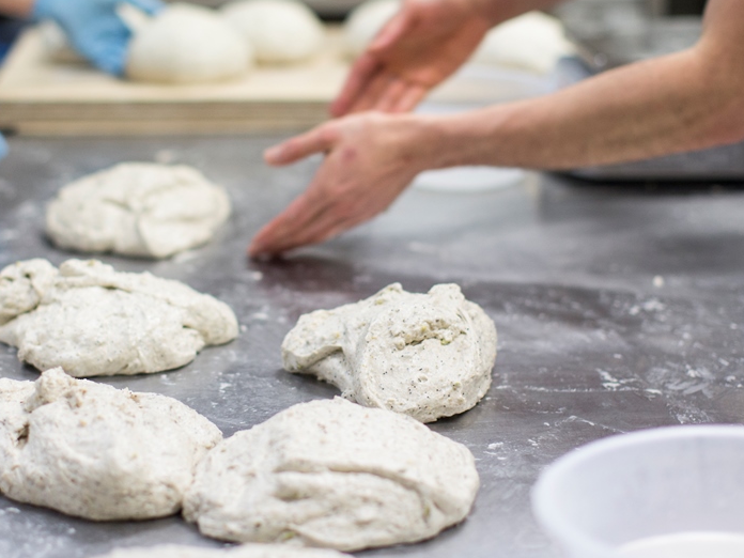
object length the round shaped dough seen at (332, 480): 0.20 meters
direct distance the round shaped dough seen at (332, 480)–the tray of dough seen at (203, 106): 0.95 meters
